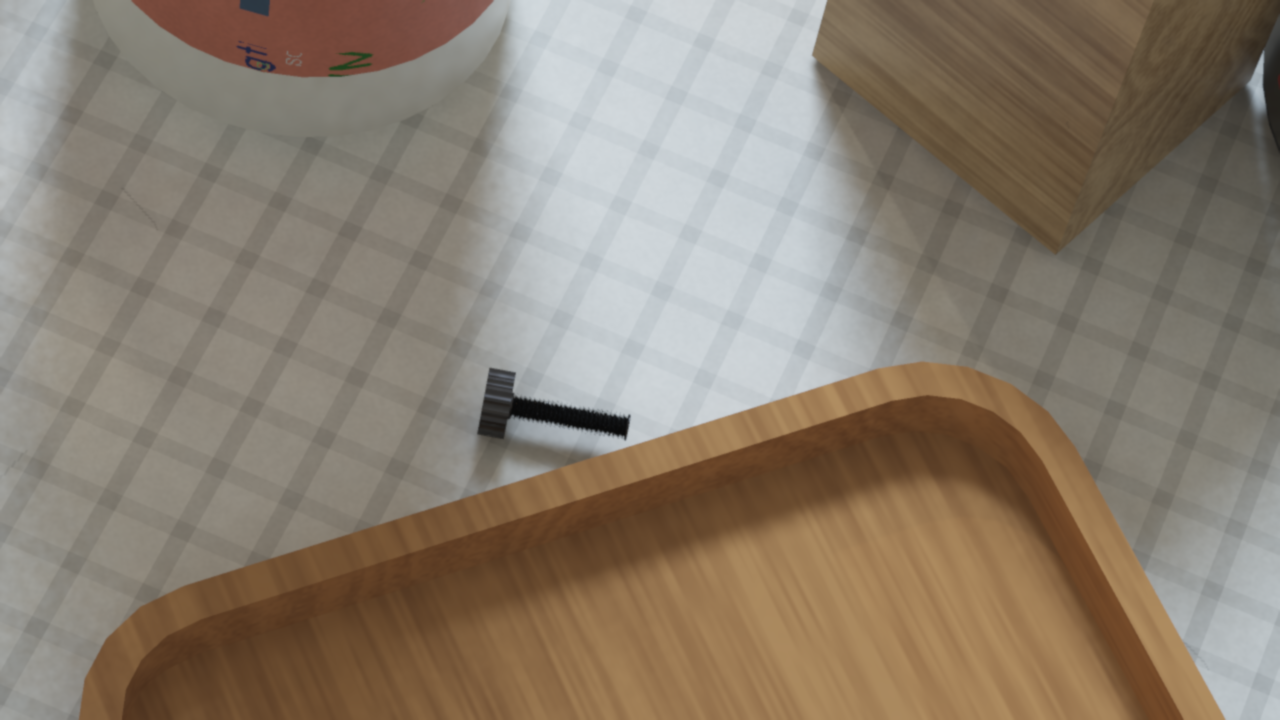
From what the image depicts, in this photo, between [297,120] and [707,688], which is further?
[297,120]

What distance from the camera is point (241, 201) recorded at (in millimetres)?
603

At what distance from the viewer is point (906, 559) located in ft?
1.908

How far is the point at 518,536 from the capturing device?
1.870 ft

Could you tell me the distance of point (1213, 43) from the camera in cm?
60.4

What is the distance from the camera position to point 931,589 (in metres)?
0.579

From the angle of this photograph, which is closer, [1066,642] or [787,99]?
[1066,642]

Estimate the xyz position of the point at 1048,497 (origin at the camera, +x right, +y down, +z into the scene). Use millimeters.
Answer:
(57, 19, 583)

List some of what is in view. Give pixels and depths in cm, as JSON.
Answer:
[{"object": "bolt", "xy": [564, 415], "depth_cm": 58.4}]

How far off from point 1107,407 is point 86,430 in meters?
0.147

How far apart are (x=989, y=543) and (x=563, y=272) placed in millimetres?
74

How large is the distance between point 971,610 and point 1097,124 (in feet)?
0.234

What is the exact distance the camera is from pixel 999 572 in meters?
0.582

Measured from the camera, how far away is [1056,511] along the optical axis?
0.582m

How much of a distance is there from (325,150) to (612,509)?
0.245ft

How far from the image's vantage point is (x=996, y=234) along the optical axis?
0.617m

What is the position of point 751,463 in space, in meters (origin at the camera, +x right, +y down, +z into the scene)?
(0.016, 0.014, 0.581)
